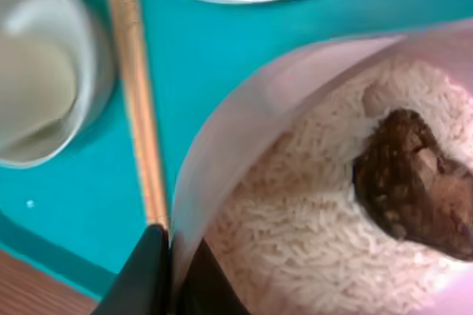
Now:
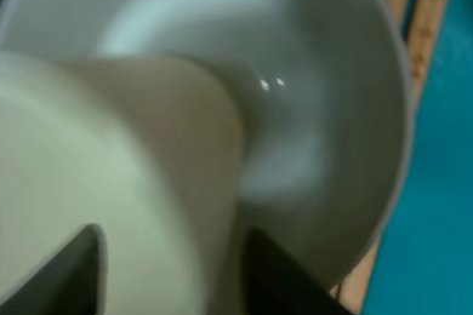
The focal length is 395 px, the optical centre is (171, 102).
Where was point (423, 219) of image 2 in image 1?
[168, 82]
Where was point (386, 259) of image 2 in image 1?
[162, 111]
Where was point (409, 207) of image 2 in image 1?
[160, 79]
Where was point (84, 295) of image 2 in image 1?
on the gripper
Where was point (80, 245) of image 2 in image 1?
on the gripper
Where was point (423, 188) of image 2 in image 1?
[162, 66]
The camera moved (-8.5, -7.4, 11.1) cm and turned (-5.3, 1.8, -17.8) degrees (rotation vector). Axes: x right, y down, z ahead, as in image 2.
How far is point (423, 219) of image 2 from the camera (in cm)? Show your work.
In image 1: (168, 82)
Lens distortion: small
With the camera's turn undone = (168, 82) rotated by (5.3, -1.8, 17.8) degrees = (168, 44)
Parallax in x = 168 - 423 = -255 px
Pixels from centre = 168 - 171 = -3 px
Depth = (focal length * move right - pixels from centre * move ahead) / parallax = (395 * (-8.5) - (-3) * 11.1) / (-255) = (-3357.5 - (-33.3)) / (-255) = -3324.2 / (-255) = 13.0 cm
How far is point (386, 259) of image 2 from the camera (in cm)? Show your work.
In image 1: (162, 111)
Lens distortion: small
With the camera's turn undone = (162, 111) rotated by (5.3, -1.8, 17.8) degrees = (153, 70)
Parallax in x = 153 - 386 = -233 px
Pixels from centre = 153 - 171 = -18 px
Depth = (focal length * move right - pixels from centre * move ahead) / parallax = (395 * (-8.5) - (-18) * 11.1) / (-233) = (-3357.5 - (-199.8)) / (-233) = -3157.7 / (-233) = 13.6 cm
